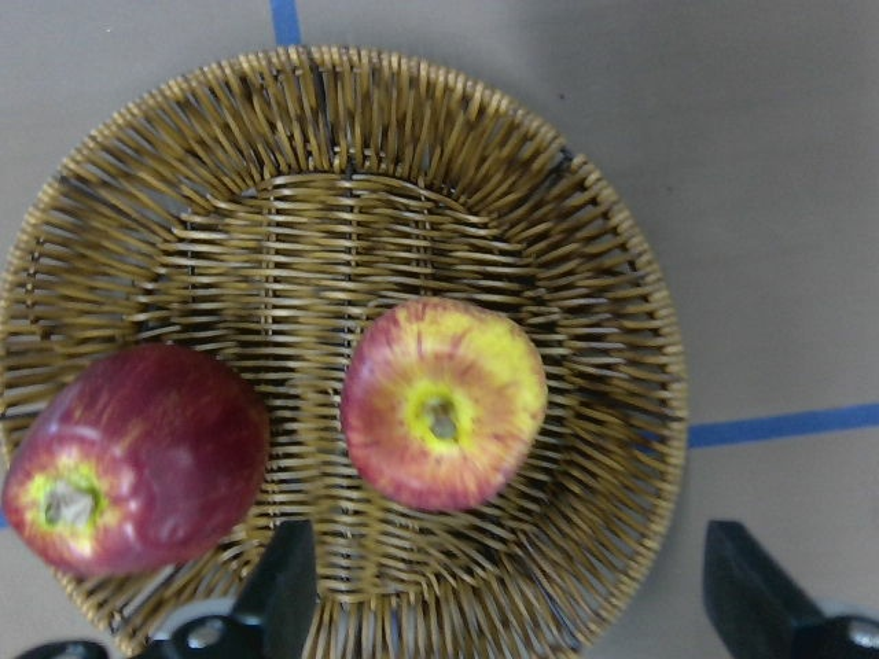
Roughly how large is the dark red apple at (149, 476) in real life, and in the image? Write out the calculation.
Actual size ~ 7.0 cm
Edges: (62, 390), (217, 544)
Size in the image = sqrt((217 - 62)**2 + (544 - 390)**2) = 218 px
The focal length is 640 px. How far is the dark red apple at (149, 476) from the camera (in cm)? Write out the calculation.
Distance from the camera = focal length * actual size / size in the image = 640 * 7.0 / 218 = 20.6 cm
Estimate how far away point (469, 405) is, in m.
0.191
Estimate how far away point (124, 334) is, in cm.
24.7
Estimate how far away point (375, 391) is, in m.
0.194
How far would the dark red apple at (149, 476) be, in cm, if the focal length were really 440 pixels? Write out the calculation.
Distance from the camera = focal length * actual size / size in the image = 440 * 7.0 / 218 = 14.1 cm
